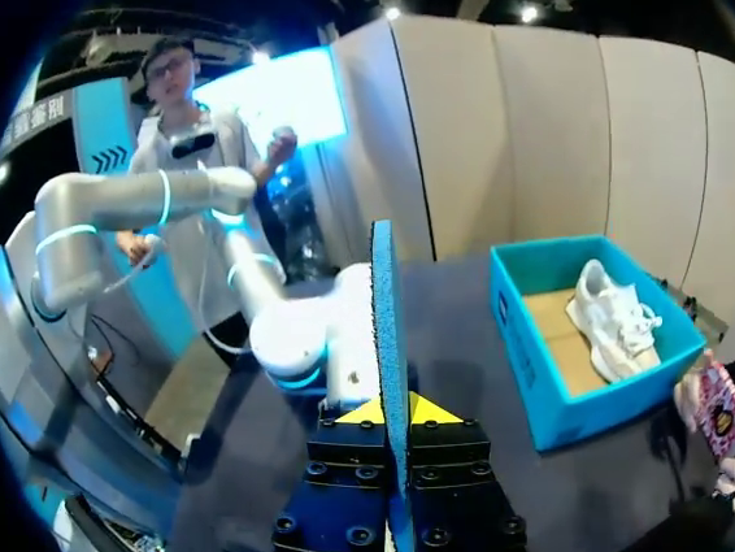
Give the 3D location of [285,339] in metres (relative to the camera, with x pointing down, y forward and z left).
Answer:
(0.080, 0.337, 0.108)

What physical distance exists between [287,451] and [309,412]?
8.9 cm

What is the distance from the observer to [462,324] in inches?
21.88

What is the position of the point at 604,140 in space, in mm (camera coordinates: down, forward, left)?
(-1020, 1210, -1625)

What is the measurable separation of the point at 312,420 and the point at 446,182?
1.52 metres

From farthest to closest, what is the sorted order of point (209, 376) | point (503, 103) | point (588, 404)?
1. point (209, 376)
2. point (503, 103)
3. point (588, 404)

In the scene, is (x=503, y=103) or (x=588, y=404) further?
(x=503, y=103)

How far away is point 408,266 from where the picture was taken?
32.32 inches

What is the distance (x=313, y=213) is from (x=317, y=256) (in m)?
0.35

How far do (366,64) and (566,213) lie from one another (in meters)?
1.72

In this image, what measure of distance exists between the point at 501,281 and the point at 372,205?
1.47 metres

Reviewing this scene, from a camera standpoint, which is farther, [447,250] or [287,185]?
[287,185]

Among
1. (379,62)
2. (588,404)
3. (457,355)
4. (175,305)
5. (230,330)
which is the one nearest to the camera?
(588,404)

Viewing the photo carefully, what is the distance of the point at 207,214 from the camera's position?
513 millimetres

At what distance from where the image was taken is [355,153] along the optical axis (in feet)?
5.50

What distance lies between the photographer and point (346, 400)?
0.28 meters

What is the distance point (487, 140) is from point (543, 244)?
4.460ft

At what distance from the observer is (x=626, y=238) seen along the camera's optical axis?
1360 millimetres

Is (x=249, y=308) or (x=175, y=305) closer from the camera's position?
(x=249, y=308)

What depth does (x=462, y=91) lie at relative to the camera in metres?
1.32

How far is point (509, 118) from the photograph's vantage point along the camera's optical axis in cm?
144.3

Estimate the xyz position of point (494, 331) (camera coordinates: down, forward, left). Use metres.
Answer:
(0.113, 0.508, -0.257)

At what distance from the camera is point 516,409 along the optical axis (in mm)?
350
